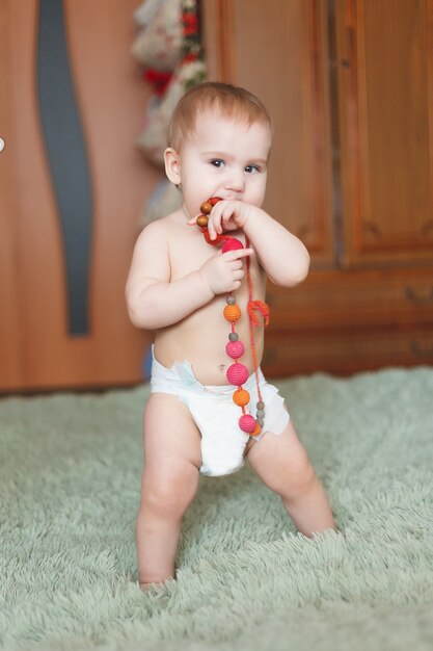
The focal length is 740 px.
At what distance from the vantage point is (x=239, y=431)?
949 mm

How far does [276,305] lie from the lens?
2.24 metres

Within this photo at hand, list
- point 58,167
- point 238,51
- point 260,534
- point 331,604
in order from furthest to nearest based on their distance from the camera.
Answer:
point 58,167, point 238,51, point 260,534, point 331,604

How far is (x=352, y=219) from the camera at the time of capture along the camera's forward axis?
224cm

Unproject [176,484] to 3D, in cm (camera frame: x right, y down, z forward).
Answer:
(-5, 20, 91)

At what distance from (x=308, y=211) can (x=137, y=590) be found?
1570 millimetres

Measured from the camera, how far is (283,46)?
7.10 feet

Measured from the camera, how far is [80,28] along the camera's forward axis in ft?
8.30

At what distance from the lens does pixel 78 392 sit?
249 centimetres

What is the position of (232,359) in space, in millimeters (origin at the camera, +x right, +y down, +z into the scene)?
(21, 45, 973)

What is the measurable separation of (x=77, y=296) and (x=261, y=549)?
181 cm

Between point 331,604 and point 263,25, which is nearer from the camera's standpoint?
point 331,604

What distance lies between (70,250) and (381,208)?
107 centimetres

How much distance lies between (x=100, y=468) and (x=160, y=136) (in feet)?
4.11

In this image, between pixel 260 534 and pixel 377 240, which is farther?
pixel 377 240

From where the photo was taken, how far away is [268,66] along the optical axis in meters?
2.16

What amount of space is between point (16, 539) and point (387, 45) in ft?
5.98

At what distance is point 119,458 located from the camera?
144 centimetres

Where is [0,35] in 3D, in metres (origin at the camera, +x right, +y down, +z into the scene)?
(-0.73, -0.98, 2.48)

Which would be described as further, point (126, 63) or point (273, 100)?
point (126, 63)

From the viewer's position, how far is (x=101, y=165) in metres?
2.58

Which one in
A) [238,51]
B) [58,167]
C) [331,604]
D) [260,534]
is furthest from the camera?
[58,167]

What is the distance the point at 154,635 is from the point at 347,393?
119 cm
